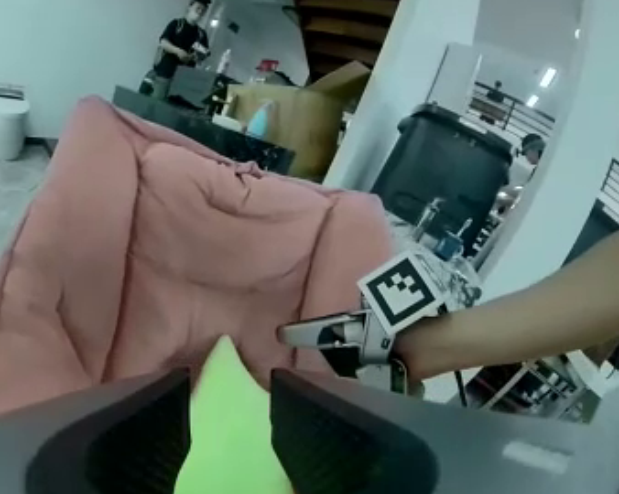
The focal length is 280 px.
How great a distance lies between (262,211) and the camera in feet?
1.55

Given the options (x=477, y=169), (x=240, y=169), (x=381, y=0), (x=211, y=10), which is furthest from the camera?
(x=211, y=10)

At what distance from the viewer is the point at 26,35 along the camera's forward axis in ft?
3.94

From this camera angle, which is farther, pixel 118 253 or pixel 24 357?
pixel 118 253

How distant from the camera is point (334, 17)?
7.609ft

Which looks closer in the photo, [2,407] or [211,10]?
[2,407]

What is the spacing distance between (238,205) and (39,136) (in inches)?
120.42

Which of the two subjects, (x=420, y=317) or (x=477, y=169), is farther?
(x=477, y=169)

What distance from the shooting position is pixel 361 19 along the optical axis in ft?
7.21

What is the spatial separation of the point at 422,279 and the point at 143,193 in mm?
391

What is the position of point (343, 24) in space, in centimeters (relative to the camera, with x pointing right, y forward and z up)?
(45.5, 233.4, 214.5)

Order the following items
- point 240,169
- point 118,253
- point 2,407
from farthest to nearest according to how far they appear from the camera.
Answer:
point 240,169
point 118,253
point 2,407

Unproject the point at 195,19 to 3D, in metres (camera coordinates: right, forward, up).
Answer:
(-0.919, 1.950, 2.139)

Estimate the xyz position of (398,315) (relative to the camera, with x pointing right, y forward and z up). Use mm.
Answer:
(92, 287, -69)

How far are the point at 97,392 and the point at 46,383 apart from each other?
27.0cm

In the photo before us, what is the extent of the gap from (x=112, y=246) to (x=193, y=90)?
1850 mm

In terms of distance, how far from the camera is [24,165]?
1442mm

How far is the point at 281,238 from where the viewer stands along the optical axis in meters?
0.50

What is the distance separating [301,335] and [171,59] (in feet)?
8.82

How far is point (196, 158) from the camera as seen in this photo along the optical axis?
1.364ft

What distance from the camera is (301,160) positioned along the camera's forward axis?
1421mm

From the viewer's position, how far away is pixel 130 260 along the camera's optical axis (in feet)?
1.19

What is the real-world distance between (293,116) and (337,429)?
1354mm
